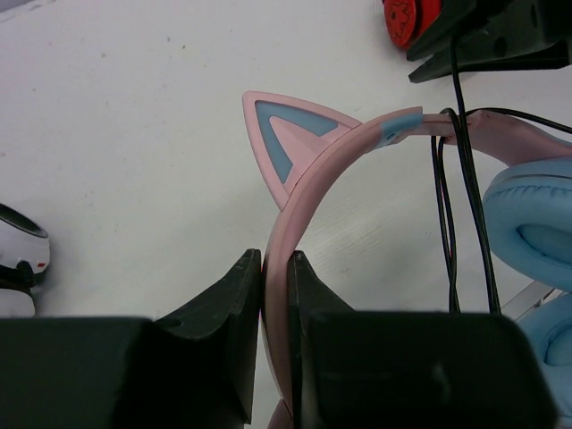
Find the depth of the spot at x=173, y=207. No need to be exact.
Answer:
15 inches
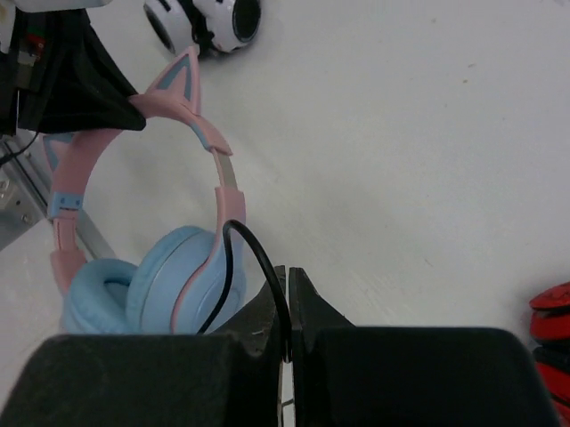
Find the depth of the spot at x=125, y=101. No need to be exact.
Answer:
10 inches
